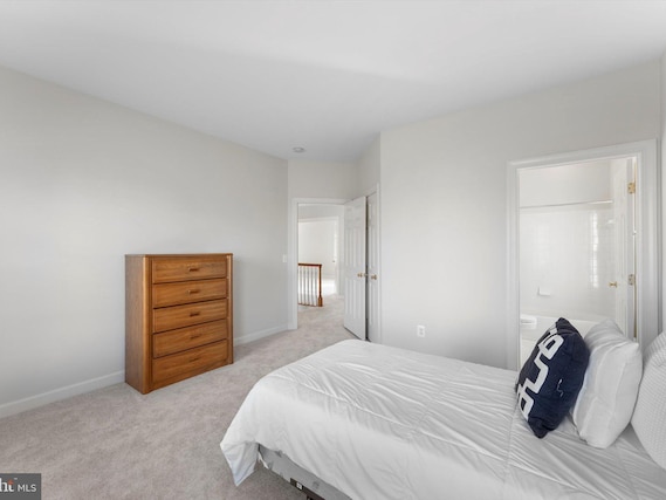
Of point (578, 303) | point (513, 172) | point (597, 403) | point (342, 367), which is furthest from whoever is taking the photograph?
point (578, 303)

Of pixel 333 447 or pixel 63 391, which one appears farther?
pixel 63 391

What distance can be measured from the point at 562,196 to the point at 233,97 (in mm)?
4685

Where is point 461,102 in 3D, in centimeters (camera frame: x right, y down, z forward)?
(116, -133, 266)

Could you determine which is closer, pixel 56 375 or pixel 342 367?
pixel 342 367

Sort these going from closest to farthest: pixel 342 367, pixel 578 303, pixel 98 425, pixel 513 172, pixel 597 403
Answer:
pixel 597 403 < pixel 342 367 < pixel 98 425 < pixel 513 172 < pixel 578 303

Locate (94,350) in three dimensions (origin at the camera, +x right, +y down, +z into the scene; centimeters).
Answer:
(-207, 87, 258)

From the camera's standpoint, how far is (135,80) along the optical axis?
230 centimetres

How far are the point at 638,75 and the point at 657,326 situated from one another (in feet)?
5.89

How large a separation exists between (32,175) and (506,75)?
3671 millimetres

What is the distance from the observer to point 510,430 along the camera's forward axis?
1119 millimetres

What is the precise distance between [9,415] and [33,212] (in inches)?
58.5

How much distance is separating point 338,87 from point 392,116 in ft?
2.54

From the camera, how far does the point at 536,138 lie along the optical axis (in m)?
2.48

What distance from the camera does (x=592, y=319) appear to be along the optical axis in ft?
13.8

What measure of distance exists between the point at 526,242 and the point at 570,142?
280 cm

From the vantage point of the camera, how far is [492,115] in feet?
8.76

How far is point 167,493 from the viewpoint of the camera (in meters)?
1.49

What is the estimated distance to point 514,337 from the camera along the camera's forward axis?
254 cm

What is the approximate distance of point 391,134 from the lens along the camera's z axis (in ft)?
10.6

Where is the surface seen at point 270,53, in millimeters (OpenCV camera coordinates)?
(-414, -1319, 1983)

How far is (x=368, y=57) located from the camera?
2.05 m

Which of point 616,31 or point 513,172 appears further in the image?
point 513,172
